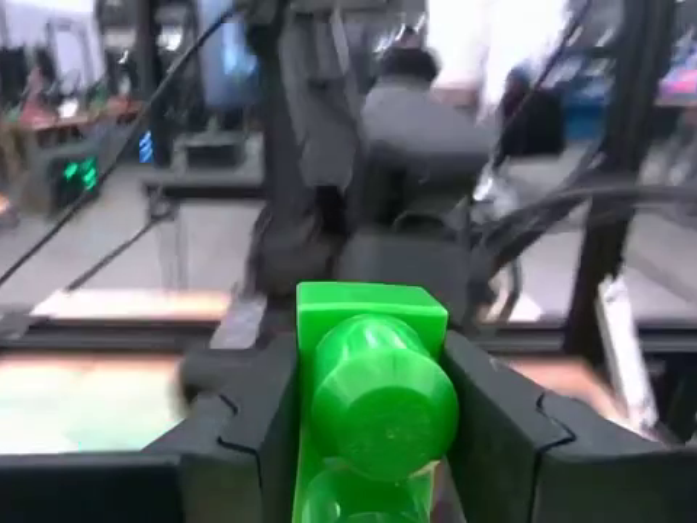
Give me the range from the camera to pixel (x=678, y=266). 2.93m.
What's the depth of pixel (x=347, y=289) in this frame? 0.11m.
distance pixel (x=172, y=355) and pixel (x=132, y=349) 0.05m.
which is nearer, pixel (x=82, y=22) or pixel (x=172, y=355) Pixel (x=172, y=355).
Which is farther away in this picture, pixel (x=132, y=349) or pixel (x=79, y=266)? Pixel (x=79, y=266).
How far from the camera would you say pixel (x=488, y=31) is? 3.23m.
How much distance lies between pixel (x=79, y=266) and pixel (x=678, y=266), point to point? 3.73m.
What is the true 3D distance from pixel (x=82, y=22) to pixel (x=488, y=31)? 3.27m.
